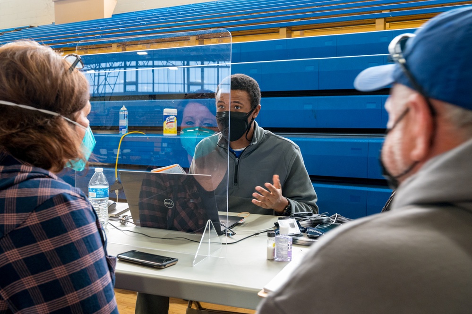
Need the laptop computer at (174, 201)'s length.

0.36 m

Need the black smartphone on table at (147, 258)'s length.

0.16 m

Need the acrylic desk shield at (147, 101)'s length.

0.74 m

